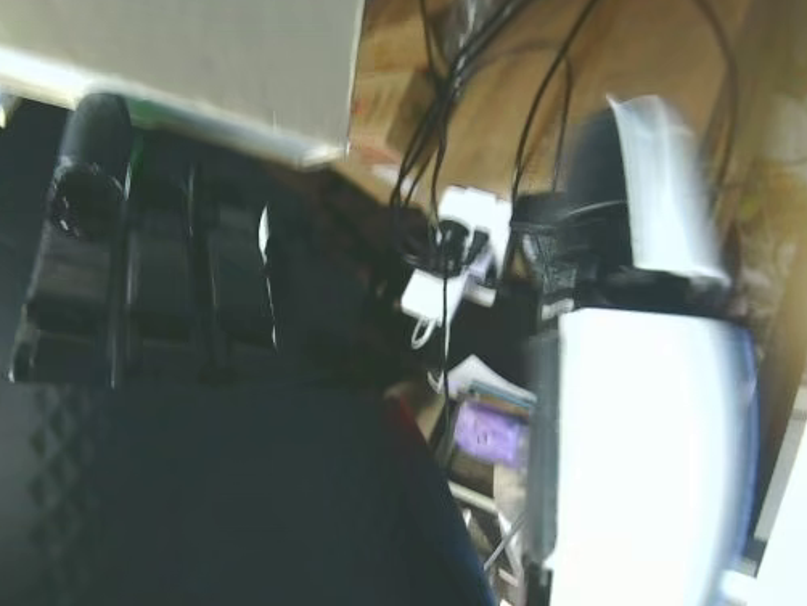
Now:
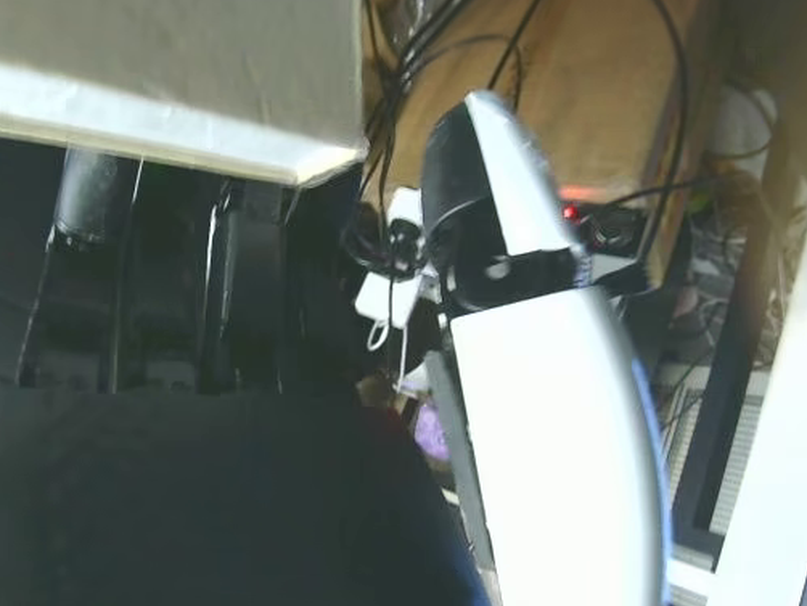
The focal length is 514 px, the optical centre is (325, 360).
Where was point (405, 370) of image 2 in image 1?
[446, 369]
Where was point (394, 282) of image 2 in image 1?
[447, 280]
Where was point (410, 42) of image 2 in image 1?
[461, 51]
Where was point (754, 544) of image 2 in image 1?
[798, 542]
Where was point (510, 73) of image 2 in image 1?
[560, 80]
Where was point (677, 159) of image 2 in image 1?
[725, 164]
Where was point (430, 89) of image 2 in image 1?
[480, 95]
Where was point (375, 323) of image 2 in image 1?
[418, 322]
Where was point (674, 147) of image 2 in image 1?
[722, 151]
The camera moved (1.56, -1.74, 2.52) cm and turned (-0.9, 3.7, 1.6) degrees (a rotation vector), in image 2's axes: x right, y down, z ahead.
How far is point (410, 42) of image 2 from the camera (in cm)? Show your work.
Same point in image 1: (461, 51)
Lens distortion: too large to triangulate
Depth by eye ≈ 62.0 cm
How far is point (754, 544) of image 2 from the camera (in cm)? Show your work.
Same point in image 1: (798, 542)
Lens distortion: too large to triangulate
Depth by eye ≈ 40.5 cm
